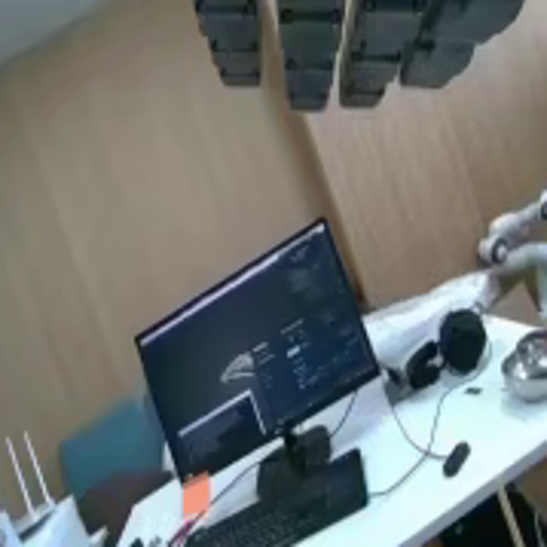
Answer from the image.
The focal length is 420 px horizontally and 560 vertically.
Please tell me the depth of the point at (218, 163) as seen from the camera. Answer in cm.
It's 279.4cm away.
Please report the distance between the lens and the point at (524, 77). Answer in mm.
It's 2783mm away.
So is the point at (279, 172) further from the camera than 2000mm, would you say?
yes
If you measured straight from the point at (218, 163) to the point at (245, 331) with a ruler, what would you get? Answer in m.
Around 1.877m.
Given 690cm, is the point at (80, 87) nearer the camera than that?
yes
